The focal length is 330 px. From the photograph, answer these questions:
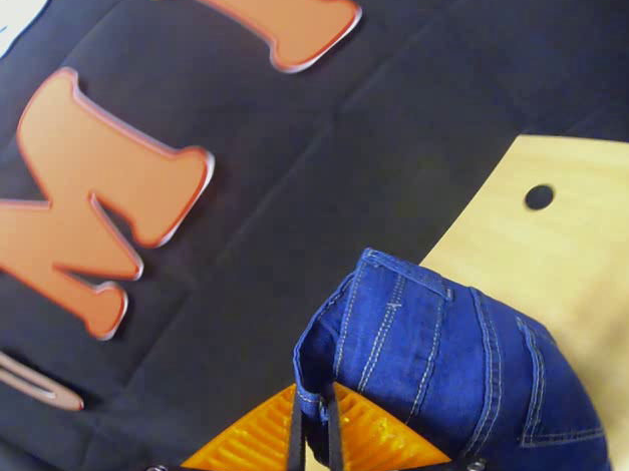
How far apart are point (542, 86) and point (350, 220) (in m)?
0.560

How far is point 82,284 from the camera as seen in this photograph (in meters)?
0.387

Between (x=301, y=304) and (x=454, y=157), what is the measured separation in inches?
15.39

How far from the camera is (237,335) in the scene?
1.661ft

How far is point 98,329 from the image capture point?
0.421 metres

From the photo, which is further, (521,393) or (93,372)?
(93,372)

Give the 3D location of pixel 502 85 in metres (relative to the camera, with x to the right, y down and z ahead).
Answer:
(0.368, -0.338, 0.485)

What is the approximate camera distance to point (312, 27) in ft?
1.217

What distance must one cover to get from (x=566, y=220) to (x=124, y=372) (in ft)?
2.530

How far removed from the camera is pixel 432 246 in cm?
56.1

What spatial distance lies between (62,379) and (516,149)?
1033 mm

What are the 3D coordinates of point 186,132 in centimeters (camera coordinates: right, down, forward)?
(-16.5, -15.3, 37.4)

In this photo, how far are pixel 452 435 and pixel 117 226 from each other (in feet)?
1.467

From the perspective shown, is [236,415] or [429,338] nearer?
[429,338]

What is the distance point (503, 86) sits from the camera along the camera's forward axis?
1.596ft

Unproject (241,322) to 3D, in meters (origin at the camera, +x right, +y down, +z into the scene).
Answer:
(-0.120, 0.161, 0.499)

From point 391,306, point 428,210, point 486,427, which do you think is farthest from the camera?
point 428,210

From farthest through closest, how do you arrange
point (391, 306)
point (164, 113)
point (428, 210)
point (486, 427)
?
point (428, 210), point (164, 113), point (391, 306), point (486, 427)

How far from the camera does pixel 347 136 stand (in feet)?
1.457

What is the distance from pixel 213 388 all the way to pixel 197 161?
1.552ft

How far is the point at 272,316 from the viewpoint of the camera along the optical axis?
51.2 cm

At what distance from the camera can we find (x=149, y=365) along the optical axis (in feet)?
1.567
